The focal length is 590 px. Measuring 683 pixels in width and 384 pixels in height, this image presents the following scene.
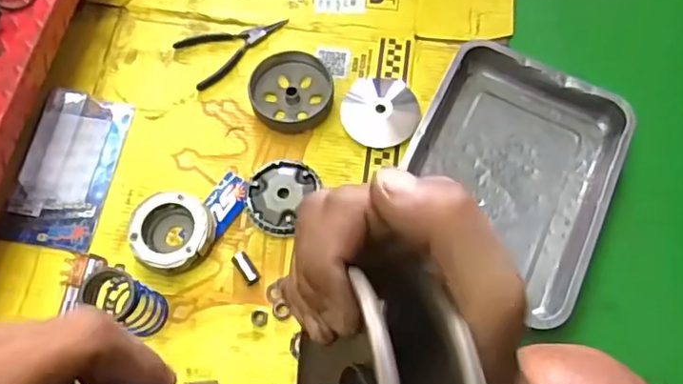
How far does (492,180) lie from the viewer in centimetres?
81.8

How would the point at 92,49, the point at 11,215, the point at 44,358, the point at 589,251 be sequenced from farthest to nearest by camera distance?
the point at 92,49, the point at 11,215, the point at 589,251, the point at 44,358

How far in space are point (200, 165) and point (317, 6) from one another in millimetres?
324

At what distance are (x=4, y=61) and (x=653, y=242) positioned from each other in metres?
0.881

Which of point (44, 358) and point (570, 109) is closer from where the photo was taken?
point (44, 358)

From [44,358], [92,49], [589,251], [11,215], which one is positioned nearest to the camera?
[44,358]

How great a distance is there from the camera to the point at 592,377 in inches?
12.00

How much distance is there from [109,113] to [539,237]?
2.064ft

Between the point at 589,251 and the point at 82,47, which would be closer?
the point at 589,251

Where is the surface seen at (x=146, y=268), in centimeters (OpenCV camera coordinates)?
(-24.9, 9.7, 75.5)

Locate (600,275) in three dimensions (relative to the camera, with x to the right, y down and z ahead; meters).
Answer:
(0.369, 0.119, 0.830)

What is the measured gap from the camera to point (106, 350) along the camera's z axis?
18.5cm

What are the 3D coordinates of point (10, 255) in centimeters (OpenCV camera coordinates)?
(-43.4, 8.3, 78.0)

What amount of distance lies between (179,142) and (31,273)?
0.841 ft

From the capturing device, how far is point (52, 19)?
77.2 cm

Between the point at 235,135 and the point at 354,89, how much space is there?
189 mm

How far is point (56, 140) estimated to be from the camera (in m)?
0.812

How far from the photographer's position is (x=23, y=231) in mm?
789

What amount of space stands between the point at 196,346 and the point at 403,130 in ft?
1.316

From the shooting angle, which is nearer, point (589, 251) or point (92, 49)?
point (589, 251)

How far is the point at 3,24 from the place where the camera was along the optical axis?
2.452ft

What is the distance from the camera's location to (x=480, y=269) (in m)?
0.182

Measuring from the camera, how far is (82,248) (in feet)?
2.541
